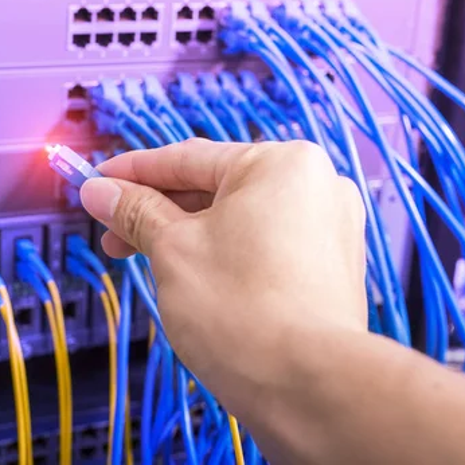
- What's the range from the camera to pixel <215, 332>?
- 18 inches
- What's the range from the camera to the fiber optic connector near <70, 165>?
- 22 inches
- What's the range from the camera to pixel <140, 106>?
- 26 inches
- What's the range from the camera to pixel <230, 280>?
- 18 inches
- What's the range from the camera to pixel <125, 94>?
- 26 inches
